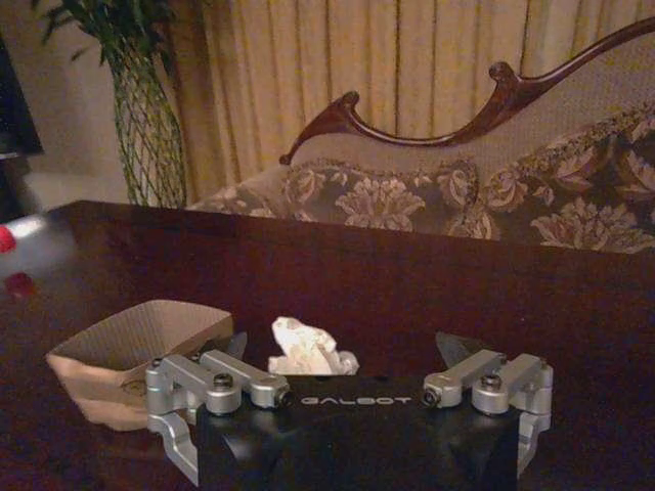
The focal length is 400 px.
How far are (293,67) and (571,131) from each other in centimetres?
151.3

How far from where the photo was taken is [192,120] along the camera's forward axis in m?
2.592

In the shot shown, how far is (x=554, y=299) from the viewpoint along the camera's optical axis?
1.099 ft

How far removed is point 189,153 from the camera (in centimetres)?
268.4

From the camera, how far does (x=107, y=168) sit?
2.678 meters

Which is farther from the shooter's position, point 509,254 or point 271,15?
point 271,15

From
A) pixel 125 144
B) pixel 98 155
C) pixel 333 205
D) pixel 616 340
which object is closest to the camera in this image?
pixel 616 340

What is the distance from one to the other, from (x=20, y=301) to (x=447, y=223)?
4.006ft

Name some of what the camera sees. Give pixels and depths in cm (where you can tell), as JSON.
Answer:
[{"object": "tan block", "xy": [117, 358], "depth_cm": 24.7}, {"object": "crumpled paper scrap", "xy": [307, 347]}]

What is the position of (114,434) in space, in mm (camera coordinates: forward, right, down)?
(239, -126, 112)

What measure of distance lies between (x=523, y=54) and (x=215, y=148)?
5.945 feet

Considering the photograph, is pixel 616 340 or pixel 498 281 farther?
pixel 498 281

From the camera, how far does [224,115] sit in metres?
2.473

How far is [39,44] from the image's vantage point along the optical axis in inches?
86.43

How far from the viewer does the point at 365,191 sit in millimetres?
1456

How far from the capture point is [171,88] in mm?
2485

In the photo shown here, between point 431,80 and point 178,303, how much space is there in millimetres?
2010

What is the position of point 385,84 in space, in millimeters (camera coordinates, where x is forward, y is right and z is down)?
(2048, 321, -844)
